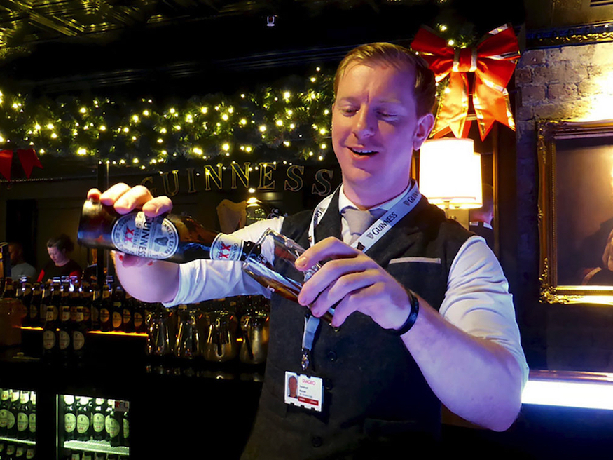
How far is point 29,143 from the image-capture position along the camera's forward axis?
3.98 m

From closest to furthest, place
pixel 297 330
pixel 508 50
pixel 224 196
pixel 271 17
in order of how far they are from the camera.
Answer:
pixel 297 330 → pixel 508 50 → pixel 271 17 → pixel 224 196

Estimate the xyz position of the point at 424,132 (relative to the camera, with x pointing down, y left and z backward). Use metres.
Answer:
(-0.24, -0.30, -1.24)

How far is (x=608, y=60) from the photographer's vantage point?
2.97 m

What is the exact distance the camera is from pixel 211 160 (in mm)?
3704

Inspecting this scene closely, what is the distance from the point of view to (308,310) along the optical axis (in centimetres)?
119

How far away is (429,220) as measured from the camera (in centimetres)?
123

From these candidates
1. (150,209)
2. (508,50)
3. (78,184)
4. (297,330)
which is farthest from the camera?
(78,184)

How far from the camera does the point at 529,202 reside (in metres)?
3.06

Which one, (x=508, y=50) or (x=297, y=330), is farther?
(x=508, y=50)

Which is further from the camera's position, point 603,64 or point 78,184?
point 78,184

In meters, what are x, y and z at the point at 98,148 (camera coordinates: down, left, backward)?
(-0.60, 1.53, -3.75)

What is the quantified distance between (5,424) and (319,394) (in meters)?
3.07

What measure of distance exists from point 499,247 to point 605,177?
0.75 meters

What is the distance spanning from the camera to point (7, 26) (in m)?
3.37

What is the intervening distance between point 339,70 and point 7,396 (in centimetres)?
327

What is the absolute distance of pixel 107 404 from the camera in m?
3.16

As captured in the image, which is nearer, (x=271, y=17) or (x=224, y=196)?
(x=271, y=17)

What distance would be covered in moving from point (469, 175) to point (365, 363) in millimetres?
1665

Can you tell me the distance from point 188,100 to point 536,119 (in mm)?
2314

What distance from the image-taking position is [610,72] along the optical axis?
9.72 ft

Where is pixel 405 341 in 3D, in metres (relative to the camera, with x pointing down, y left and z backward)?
(0.19, -0.17, -0.85)

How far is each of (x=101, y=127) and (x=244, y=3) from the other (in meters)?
1.46
